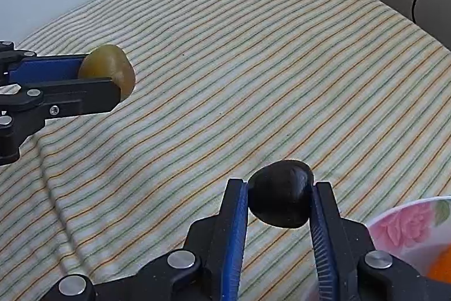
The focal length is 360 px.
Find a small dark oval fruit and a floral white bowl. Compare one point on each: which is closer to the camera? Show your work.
Small dark oval fruit: pixel (279, 192), depth: about 12.0 cm
Floral white bowl: pixel (399, 228), depth: about 17.3 cm
Depths: 12.0 < 17.3
Answer: small dark oval fruit
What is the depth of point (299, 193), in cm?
11.9
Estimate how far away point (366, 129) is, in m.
0.246
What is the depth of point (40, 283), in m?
0.162
